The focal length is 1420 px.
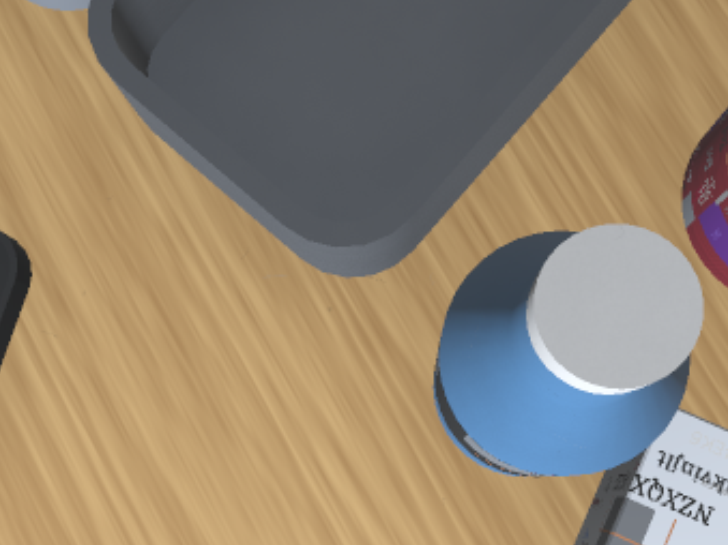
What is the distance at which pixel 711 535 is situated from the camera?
0.408 metres

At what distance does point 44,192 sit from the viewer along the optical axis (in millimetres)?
504

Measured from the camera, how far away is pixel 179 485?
1.598 feet

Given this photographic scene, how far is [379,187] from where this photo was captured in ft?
1.629

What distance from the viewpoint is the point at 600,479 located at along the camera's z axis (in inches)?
19.01

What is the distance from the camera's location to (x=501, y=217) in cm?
49.7

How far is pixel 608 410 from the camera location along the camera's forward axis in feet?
1.028
